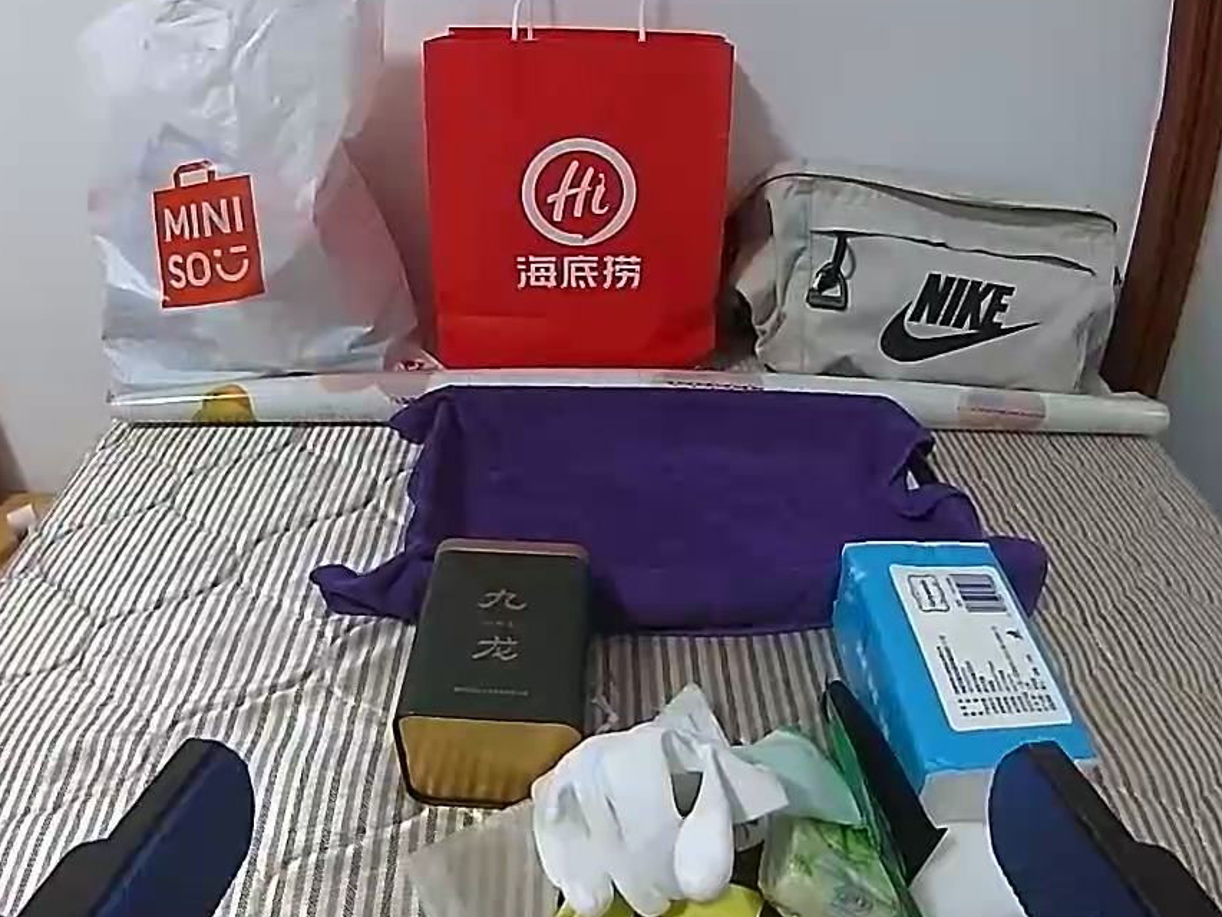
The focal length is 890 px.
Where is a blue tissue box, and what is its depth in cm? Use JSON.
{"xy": [937, 649], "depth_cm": 39.2}
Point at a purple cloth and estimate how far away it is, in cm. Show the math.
Pixel: (713, 505)
Opposite edges: (411, 502), (977, 517)
Size in the image = √((977 - 411)² + (517 - 502)²) = 566 px
Actual size ≈ 34.8 cm
Depth = focal length × actual size / size in the image = 890 × 34.8 / 566 = 54.7 cm
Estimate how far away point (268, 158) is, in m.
0.55
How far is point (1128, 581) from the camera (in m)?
0.54
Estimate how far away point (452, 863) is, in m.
0.34
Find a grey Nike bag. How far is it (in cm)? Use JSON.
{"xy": [865, 273], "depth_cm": 66.9}
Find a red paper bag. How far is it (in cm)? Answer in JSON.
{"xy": [570, 149], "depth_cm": 61.3}
